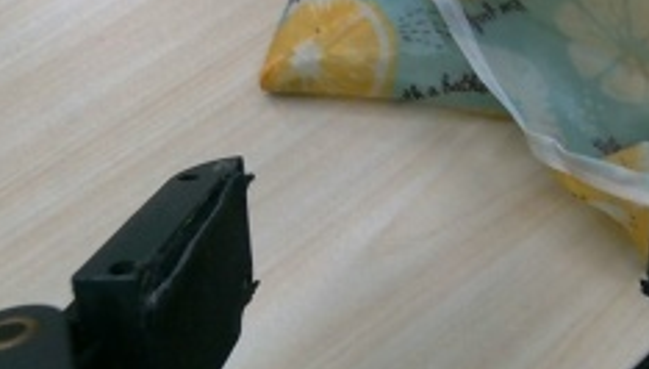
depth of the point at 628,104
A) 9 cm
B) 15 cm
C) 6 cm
B)
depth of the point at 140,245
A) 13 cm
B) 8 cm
B)
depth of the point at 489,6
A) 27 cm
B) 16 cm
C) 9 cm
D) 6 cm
B)
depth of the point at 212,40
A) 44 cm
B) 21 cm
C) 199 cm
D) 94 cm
B)
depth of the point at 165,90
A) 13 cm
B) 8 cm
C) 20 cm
C)
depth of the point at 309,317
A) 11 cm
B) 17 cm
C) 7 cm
B)
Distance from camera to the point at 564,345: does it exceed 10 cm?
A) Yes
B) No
A)
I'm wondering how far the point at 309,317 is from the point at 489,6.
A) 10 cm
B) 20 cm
A)
